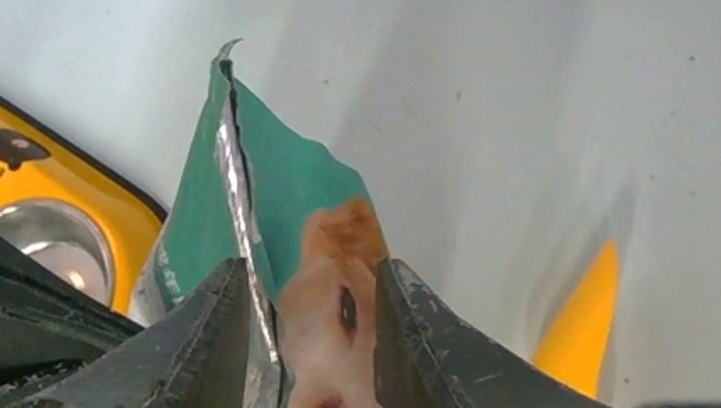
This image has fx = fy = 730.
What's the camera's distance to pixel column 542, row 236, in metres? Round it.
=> Approximately 0.52 m.
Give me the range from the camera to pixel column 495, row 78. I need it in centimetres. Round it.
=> The depth is 56 cm.
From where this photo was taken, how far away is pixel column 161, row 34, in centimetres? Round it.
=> 62 cm, roughly.
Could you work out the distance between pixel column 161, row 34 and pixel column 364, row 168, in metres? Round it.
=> 0.22 m
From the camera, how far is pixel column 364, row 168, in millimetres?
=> Approximately 549 mm.
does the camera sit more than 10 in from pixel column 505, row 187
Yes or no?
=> Yes
